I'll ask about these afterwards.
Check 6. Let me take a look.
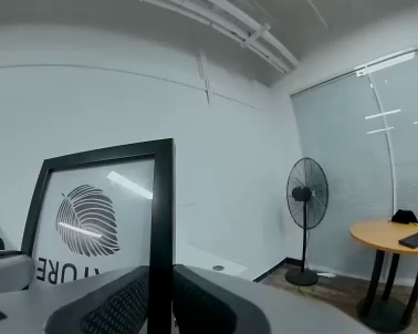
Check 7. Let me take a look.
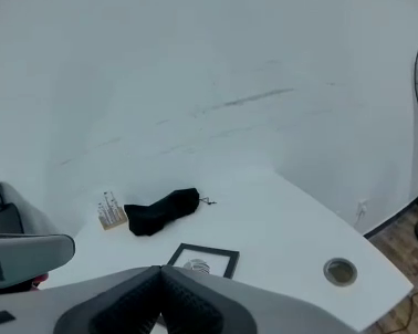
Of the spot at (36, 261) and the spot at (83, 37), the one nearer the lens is the spot at (36, 261).
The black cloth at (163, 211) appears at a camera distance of 0.54 m.
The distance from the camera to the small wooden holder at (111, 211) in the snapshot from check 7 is 0.57 m.
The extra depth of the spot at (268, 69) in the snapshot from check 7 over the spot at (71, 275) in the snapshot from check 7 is 0.30 m.
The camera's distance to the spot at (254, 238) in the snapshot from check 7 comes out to 0.41 m.
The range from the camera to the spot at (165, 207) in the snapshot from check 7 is 0.55 m.
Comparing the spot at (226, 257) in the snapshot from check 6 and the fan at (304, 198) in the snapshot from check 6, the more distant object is the fan at (304, 198) in the snapshot from check 6.
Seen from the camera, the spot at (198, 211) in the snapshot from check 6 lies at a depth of 1.39 m.
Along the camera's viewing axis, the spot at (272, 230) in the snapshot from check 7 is 0.42 m out.
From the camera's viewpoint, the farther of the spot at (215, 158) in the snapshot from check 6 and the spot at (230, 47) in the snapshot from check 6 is the spot at (230, 47) in the snapshot from check 6.
